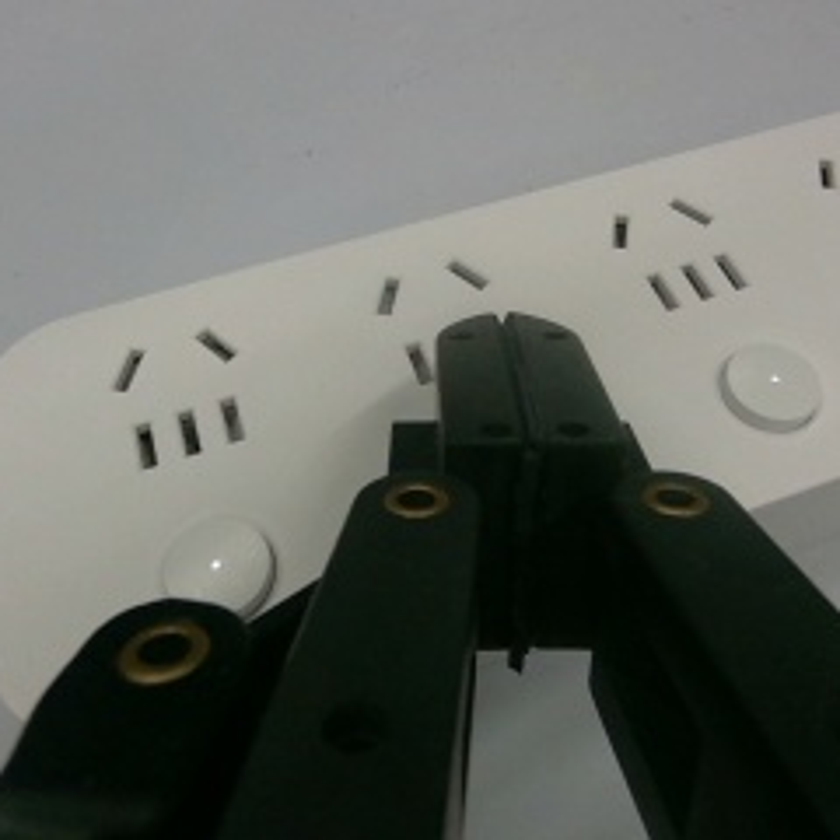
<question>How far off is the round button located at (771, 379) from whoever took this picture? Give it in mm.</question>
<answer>About 114 millimetres.</answer>
